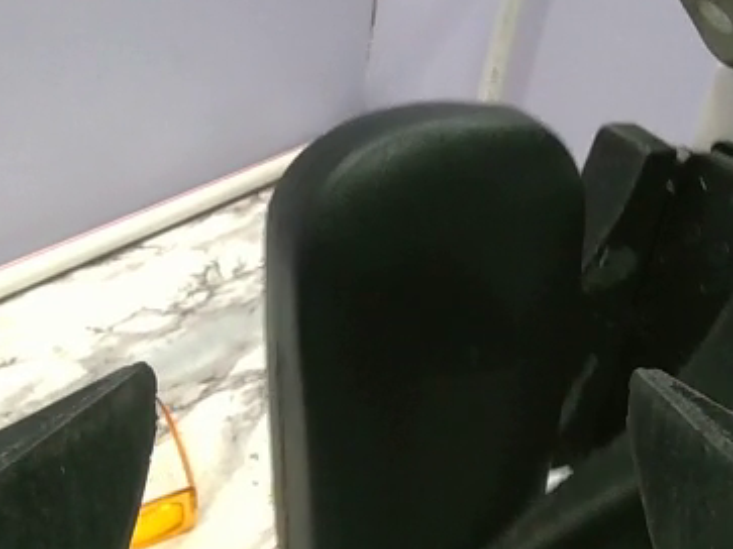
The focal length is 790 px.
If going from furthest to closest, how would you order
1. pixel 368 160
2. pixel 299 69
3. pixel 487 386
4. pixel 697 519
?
pixel 299 69, pixel 487 386, pixel 368 160, pixel 697 519

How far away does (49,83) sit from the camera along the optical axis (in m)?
0.703

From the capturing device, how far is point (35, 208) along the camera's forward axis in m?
0.750

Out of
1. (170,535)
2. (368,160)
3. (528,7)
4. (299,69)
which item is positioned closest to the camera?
(368,160)

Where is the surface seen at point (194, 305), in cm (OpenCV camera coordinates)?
(-15.8, 2.9, 74.8)

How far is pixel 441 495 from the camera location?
15.8 centimetres

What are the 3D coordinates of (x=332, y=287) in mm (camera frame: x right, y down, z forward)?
(-6, 2, 133)

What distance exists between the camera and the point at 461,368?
0.484 feet

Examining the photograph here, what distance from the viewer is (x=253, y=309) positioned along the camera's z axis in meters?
0.754

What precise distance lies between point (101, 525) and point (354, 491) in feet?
0.151

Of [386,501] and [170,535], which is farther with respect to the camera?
[170,535]

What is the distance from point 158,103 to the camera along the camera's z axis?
80.4 centimetres

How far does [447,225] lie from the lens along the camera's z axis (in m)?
0.136

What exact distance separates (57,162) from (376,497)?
2.209ft

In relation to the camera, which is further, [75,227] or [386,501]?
[75,227]

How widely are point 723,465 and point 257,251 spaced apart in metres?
0.750

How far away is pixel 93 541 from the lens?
0.123 metres

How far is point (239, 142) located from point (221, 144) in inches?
1.08

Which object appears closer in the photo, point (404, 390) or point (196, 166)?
point (404, 390)

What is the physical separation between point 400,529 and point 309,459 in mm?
27

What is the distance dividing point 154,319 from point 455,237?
24.59 inches

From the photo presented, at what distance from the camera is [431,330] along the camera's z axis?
14.2 centimetres

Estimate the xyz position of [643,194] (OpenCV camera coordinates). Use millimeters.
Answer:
(69, -20, 192)
